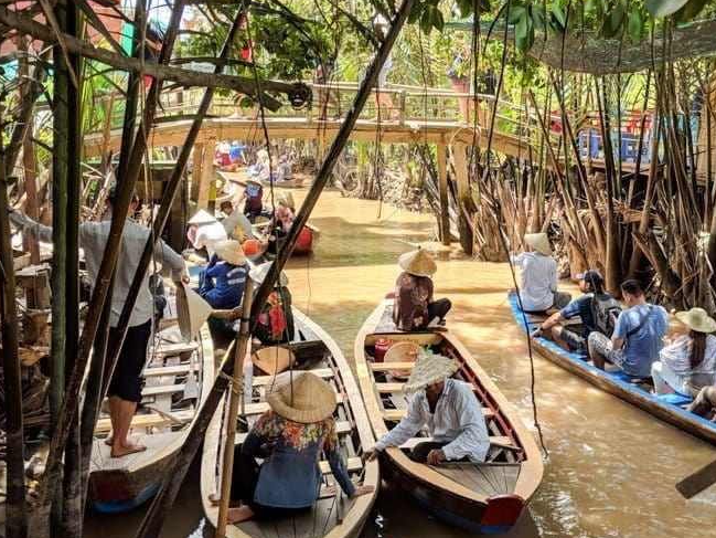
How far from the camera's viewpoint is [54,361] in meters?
3.05

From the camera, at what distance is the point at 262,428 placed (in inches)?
177

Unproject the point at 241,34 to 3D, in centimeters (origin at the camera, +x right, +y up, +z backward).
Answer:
(-60, 122, -427)

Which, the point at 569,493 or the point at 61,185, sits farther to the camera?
the point at 569,493

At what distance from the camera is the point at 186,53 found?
188 inches

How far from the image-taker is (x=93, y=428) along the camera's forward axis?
3139mm

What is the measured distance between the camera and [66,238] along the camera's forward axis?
297 cm

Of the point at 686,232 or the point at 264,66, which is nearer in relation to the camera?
the point at 264,66

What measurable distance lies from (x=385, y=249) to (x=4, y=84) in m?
13.1

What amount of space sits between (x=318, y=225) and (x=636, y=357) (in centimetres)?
1308

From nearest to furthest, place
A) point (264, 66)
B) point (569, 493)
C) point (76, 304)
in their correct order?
point (76, 304) → point (264, 66) → point (569, 493)

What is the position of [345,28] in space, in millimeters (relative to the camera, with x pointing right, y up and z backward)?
(-67, 1421, -4773)

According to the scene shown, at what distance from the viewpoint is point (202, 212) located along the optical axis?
42.0 ft

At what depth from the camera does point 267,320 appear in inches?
310

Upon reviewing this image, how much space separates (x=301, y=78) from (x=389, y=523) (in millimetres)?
2924

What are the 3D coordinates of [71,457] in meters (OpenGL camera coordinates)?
(-1.05, -0.70, -3.08)

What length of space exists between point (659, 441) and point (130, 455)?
4.08 m

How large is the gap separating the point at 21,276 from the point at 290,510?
259cm

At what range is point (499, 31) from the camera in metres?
7.30

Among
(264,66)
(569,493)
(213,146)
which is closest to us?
(264,66)

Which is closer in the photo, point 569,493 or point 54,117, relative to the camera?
point 54,117

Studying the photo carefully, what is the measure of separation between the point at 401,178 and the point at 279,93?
19.3m

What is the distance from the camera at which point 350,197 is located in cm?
2504
